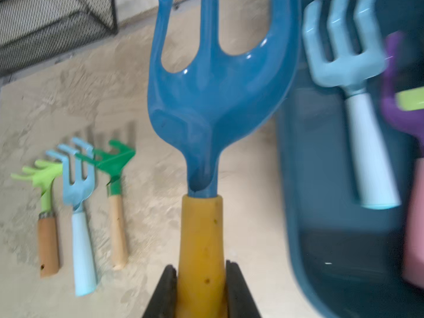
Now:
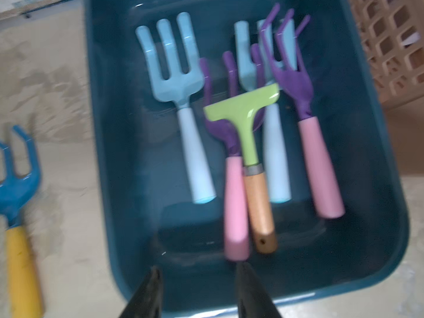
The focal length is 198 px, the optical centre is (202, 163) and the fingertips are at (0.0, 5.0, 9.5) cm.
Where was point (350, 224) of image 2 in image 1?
out of view
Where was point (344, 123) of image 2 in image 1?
out of view
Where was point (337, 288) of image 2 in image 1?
out of view
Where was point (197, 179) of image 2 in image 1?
[374, 180]
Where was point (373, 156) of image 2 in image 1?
out of view
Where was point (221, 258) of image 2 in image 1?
[394, 281]
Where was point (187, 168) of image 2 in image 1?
[357, 164]
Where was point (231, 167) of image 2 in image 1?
out of view
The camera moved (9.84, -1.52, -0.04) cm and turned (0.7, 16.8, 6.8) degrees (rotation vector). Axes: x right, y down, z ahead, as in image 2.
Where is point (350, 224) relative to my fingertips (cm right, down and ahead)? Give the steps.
Same point in image 1: out of view, so can't triangulate
Depth by eye: about 20.7 cm
Right of the camera: about 15.6 cm
Down from the camera: about 6.1 cm
Offset = (right, down, depth) - fingertips = (15.6, 6.1, 20.7) - (0.0, 5.0, 9.5) = (15.6, 1.1, 11.2) cm
Would closing now pinch that exact spot? no
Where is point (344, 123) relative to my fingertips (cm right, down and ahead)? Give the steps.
Same point in image 1: out of view, so can't triangulate
Depth by eye: about 20.0 cm
Right of the camera: about 14.4 cm
Down from the camera: about -3.8 cm
Offset = (right, down, depth) - fingertips = (14.4, -3.8, 20.0) - (0.0, 5.0, 9.5) = (14.4, -8.8, 10.5) cm
Would closing now pinch that exact spot? no
